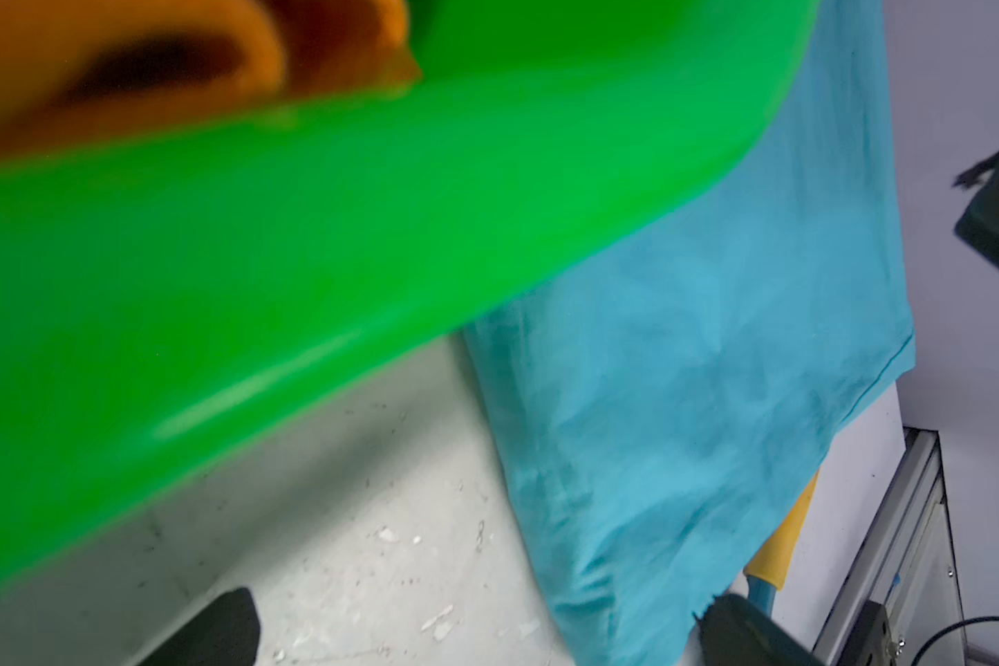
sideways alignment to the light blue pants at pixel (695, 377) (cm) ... right: 7.3
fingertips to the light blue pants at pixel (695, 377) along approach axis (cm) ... 8.1
